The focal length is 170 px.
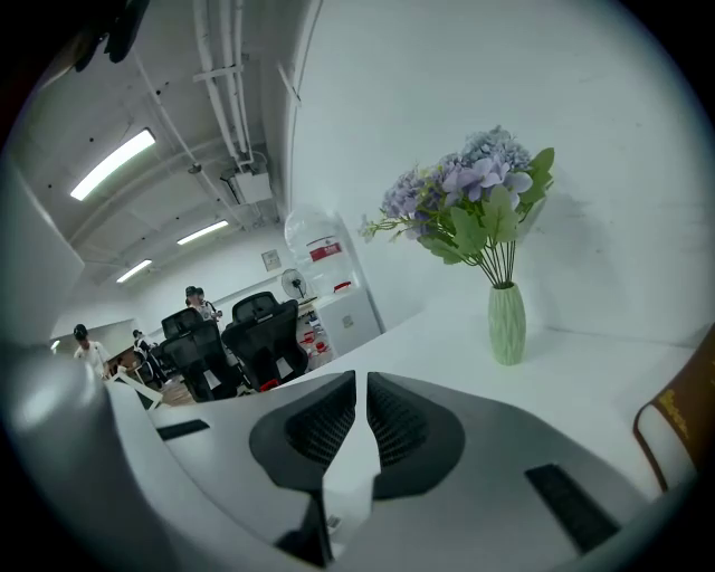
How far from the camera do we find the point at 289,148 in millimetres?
1275

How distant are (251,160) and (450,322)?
9.468 feet

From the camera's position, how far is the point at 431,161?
31.8 centimetres

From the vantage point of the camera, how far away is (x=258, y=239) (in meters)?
4.39

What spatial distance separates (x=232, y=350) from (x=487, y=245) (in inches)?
49.29

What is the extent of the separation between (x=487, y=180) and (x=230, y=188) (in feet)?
11.83

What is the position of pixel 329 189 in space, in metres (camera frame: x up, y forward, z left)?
(0.582, 0.911, 0.188)

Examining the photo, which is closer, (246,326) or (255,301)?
(246,326)

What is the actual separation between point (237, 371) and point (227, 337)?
690 millimetres

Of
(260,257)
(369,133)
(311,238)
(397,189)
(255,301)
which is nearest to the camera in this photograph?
(397,189)

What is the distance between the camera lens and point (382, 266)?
0.72m

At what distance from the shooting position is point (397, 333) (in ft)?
1.51

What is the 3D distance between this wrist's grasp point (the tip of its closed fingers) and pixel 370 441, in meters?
0.17

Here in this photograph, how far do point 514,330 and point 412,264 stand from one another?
1.244 ft

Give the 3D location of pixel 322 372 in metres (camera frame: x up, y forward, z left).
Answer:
(-0.213, 0.391, 0.096)

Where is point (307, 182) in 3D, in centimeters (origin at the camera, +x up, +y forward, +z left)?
(86.4, 123.0, 43.7)

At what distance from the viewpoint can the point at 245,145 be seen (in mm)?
1454

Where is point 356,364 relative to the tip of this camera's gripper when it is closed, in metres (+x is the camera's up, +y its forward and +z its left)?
(-0.131, 0.274, 0.002)

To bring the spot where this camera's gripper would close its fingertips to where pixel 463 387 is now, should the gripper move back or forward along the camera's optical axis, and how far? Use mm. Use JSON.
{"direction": "forward", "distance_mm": 106}

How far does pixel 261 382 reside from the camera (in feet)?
3.42

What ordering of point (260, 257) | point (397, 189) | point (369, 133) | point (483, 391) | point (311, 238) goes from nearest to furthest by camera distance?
1. point (397, 189)
2. point (483, 391)
3. point (369, 133)
4. point (311, 238)
5. point (260, 257)

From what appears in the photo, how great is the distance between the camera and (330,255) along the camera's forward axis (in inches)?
35.90

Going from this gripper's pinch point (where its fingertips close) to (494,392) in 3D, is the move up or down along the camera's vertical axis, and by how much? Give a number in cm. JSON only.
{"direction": "down", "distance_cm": 9.3}

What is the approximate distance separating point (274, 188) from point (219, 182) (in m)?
1.13

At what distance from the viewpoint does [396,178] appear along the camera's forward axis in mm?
439

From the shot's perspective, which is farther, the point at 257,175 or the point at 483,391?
the point at 257,175
